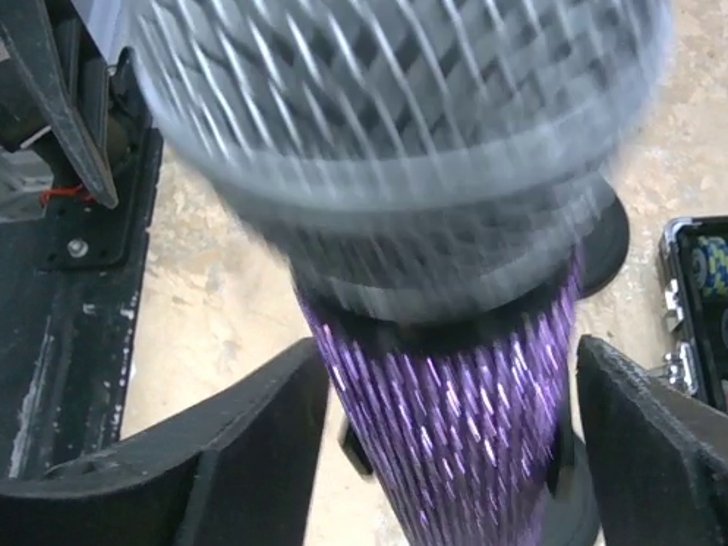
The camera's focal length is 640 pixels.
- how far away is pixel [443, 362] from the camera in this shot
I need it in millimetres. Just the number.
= 100
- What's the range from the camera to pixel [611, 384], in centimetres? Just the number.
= 11.1
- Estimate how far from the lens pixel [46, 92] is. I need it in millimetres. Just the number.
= 244
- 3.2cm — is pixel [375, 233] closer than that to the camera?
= no
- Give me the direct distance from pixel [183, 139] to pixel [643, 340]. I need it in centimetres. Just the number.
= 39.6
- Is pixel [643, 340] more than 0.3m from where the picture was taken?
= yes
